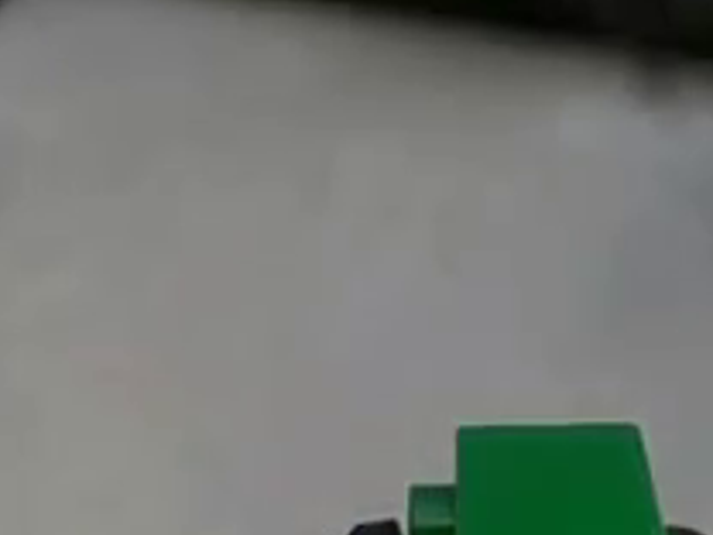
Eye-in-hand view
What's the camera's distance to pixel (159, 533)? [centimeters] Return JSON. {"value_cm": 30}
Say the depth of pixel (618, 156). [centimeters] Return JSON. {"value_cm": 39}
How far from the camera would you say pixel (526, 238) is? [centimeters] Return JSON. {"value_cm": 37}
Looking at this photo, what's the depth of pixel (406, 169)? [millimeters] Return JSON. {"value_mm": 398}
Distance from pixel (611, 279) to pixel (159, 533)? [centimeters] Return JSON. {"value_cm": 16}
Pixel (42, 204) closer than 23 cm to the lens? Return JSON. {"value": false}
